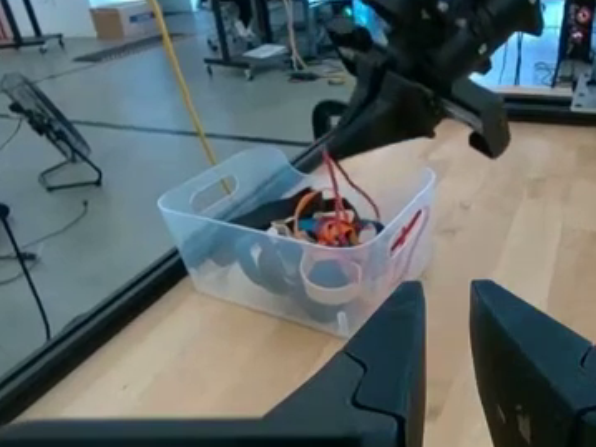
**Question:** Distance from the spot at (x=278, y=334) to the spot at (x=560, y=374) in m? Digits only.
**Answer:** 0.35

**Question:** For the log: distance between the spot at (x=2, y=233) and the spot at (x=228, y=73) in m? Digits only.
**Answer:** 2.66

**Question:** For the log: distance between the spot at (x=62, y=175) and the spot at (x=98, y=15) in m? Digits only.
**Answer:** 3.41

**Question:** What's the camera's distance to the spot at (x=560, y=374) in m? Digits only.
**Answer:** 0.06

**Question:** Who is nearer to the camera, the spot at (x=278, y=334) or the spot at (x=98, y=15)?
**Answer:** spot at (x=278, y=334)

